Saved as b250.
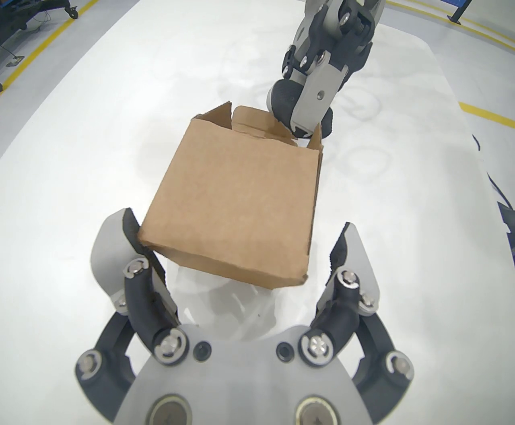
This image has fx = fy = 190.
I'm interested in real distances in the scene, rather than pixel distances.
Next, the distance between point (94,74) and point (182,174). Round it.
~11 inches

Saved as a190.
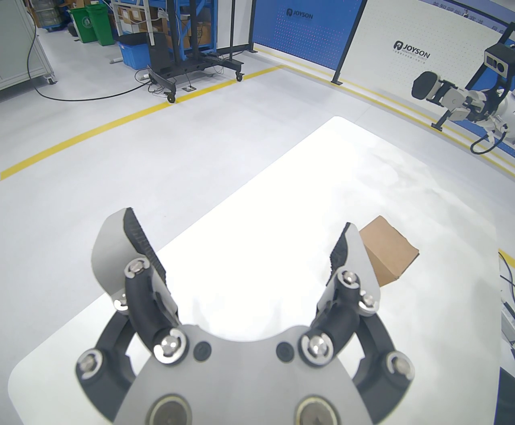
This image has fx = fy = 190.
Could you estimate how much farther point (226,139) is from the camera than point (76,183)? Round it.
Around 16 inches, I think.

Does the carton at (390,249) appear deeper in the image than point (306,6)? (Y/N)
N

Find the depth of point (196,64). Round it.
About 81 inches from the camera.

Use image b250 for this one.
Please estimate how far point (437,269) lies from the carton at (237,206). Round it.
About 9 inches.

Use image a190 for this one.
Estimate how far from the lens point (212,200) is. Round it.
Roughly 46 inches from the viewpoint.

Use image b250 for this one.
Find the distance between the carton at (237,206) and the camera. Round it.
I'd estimate 4 inches.

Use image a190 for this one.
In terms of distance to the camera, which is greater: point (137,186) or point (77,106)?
Point (77,106) is the more distant one.

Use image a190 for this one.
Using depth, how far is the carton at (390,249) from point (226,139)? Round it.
~59 inches

